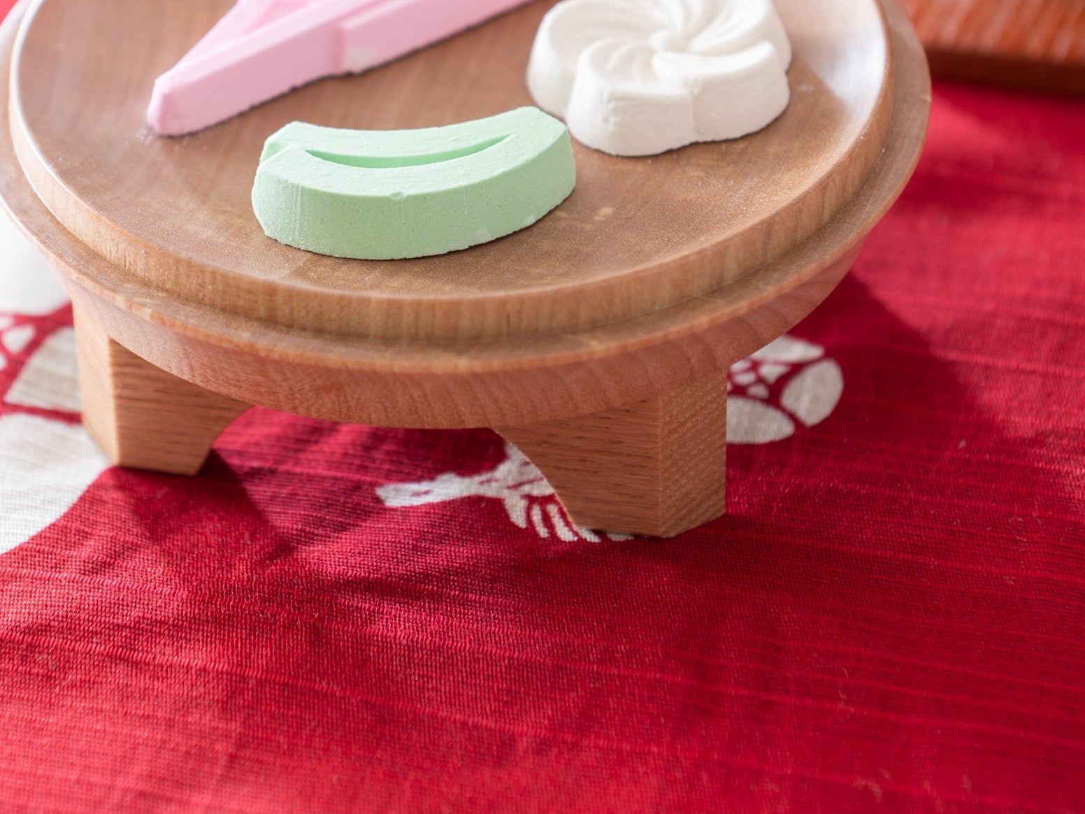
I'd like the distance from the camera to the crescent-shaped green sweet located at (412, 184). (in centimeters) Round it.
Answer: about 25 centimeters
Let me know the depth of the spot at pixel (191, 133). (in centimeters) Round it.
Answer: about 27 centimeters
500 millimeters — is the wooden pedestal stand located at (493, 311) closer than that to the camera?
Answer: yes
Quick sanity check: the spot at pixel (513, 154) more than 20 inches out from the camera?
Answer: no
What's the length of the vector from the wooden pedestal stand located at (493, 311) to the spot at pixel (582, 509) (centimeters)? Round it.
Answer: about 4 centimeters
